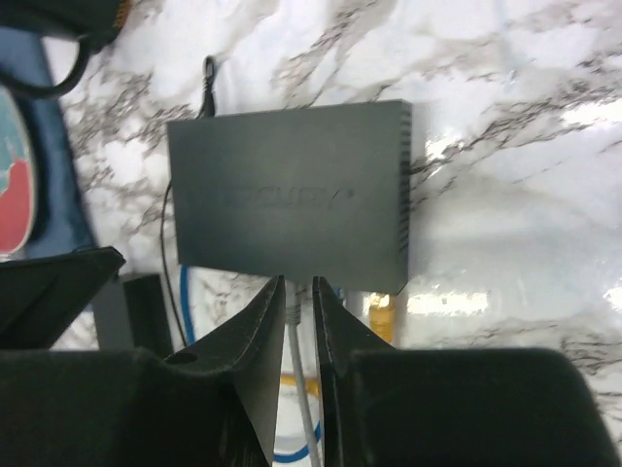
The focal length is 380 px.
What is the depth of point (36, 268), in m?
0.211
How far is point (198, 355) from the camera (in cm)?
7.5
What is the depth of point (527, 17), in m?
0.170
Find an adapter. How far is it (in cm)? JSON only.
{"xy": [293, 194], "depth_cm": 21.8}
